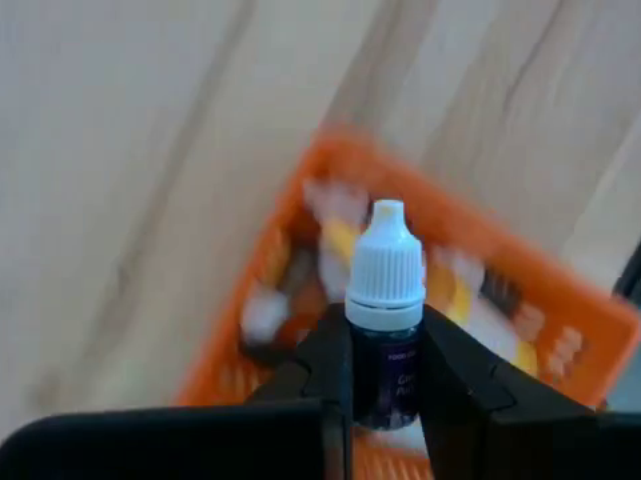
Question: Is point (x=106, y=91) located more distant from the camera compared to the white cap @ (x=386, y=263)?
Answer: Yes.

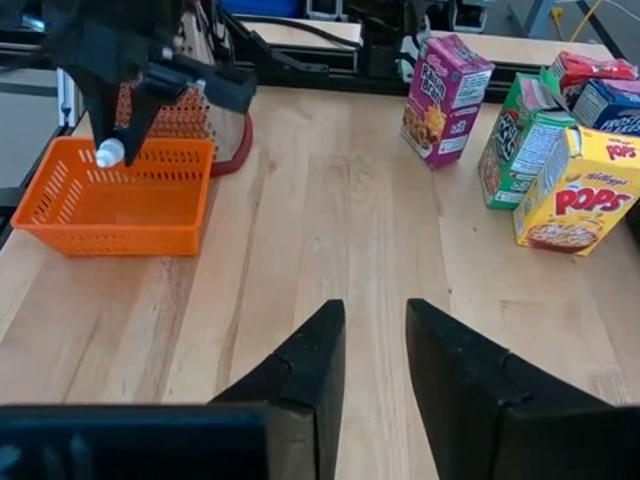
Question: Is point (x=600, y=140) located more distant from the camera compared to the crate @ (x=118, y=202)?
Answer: No.

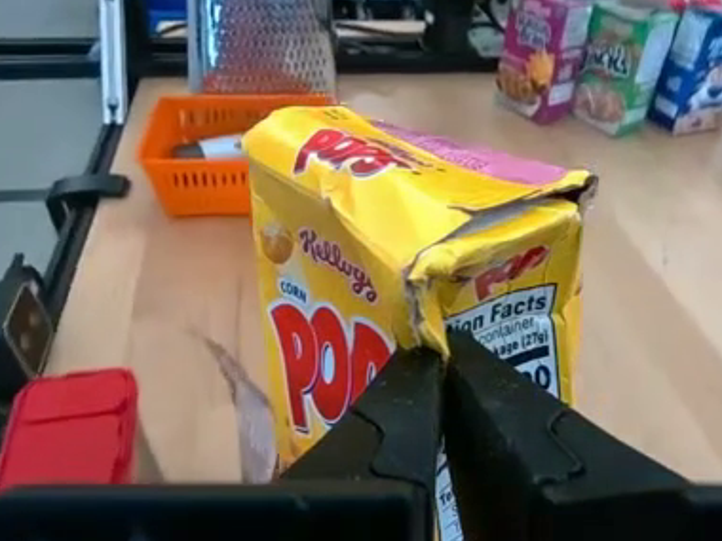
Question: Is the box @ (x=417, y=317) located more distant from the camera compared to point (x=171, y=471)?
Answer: No.

